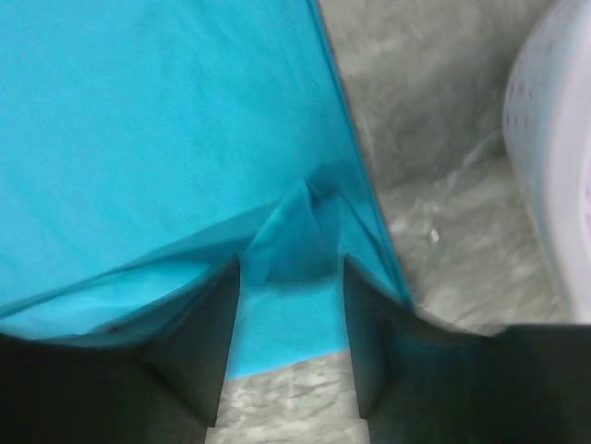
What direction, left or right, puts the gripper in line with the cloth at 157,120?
Left.
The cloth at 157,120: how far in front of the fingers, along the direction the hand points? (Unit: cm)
Approx. 6.7 centimeters.
